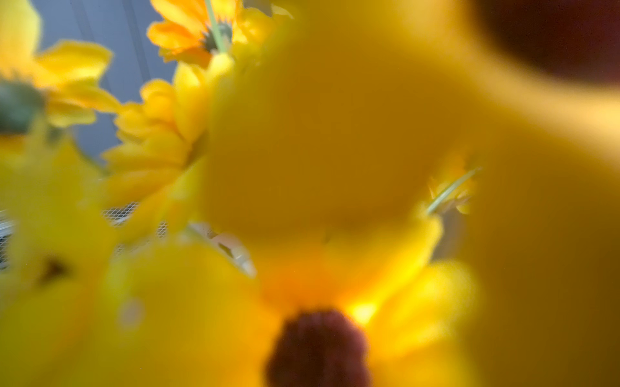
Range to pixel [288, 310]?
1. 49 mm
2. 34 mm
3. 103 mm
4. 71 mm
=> 4.
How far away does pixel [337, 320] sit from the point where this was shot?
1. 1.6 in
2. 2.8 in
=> 2.
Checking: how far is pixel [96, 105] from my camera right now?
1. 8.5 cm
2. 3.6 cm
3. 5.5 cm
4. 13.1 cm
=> 1.
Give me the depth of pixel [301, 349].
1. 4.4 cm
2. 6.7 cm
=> 2.
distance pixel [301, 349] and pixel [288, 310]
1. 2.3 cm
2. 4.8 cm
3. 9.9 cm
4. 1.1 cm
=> 4.
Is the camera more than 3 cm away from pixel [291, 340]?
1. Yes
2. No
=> 1.
